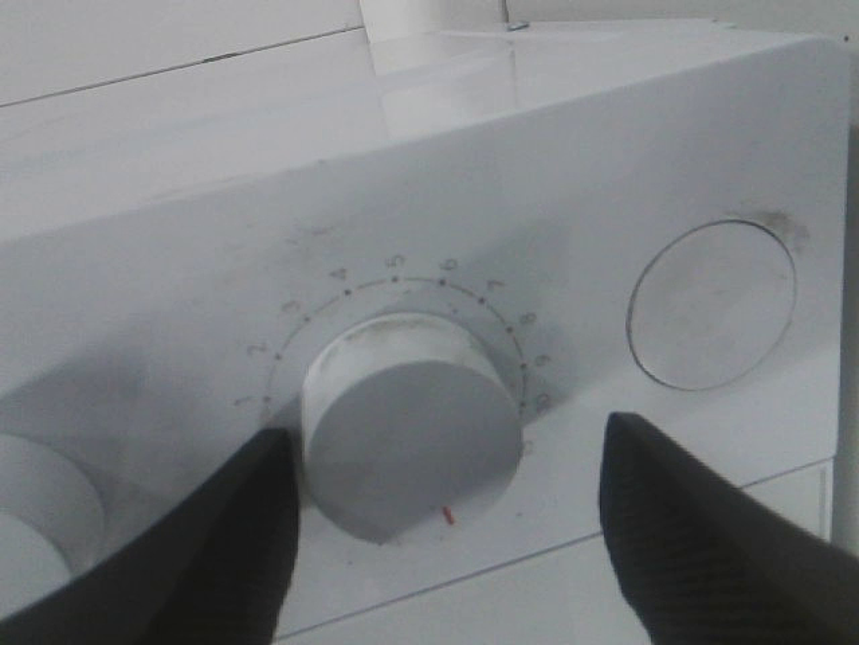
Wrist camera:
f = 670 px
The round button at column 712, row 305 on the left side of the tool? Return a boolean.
False
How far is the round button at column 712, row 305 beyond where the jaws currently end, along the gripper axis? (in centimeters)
That'd be 1.7 cm.
